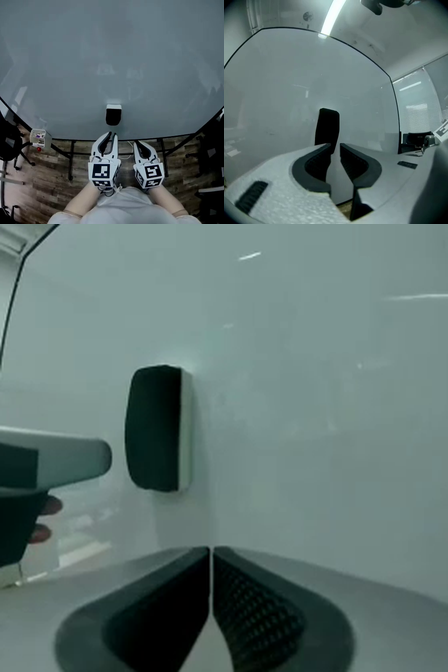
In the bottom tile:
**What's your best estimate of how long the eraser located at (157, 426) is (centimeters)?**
11

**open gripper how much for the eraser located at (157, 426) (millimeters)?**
59

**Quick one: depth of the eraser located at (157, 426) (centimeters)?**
20

